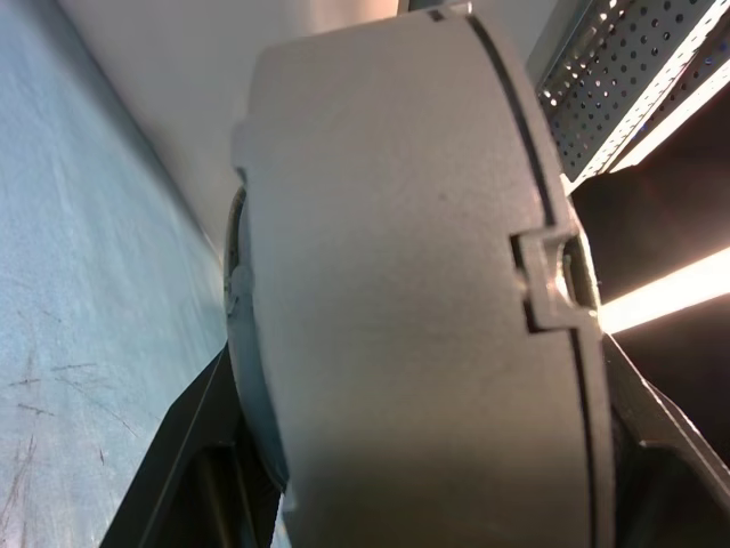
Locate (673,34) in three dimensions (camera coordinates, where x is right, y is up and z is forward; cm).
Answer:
(36.8, 29.1, 52.4)

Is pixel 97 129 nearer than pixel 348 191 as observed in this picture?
No

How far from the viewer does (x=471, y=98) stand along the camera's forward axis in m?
0.062

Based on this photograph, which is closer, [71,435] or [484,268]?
[484,268]

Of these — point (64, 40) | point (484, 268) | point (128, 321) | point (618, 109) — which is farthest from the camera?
point (618, 109)

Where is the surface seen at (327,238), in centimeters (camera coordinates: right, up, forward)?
(-0.5, 0.5, 6.0)

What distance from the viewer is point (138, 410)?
0.314 m

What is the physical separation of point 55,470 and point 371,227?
22.9cm

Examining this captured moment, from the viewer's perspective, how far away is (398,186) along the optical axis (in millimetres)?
60

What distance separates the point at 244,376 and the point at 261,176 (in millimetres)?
29

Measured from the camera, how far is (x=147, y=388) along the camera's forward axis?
34.7 centimetres

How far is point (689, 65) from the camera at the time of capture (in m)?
0.598

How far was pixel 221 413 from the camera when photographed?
0.067 metres

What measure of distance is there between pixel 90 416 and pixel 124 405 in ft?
0.152

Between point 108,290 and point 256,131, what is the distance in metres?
0.338

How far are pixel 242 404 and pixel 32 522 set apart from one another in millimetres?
183

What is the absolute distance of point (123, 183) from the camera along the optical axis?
0.494 metres

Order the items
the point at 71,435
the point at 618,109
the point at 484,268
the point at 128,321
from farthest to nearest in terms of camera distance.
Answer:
1. the point at 618,109
2. the point at 128,321
3. the point at 71,435
4. the point at 484,268

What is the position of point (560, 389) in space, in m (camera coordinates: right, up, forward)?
(0.025, -0.014, 0.057)

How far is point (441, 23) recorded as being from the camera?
0.066 meters

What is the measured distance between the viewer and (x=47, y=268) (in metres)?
0.270

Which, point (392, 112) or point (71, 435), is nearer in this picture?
point (392, 112)

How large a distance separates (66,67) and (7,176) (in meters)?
0.252
